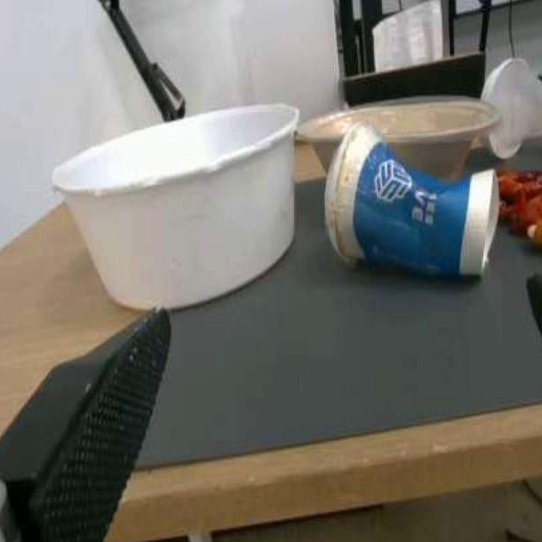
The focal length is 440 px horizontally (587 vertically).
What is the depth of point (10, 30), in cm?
77.3
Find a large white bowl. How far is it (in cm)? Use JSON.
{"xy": [181, 203], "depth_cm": 32.1}
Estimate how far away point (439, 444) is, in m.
0.213
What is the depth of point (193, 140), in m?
0.517
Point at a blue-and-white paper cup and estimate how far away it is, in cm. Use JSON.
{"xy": [391, 215], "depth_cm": 31.4}
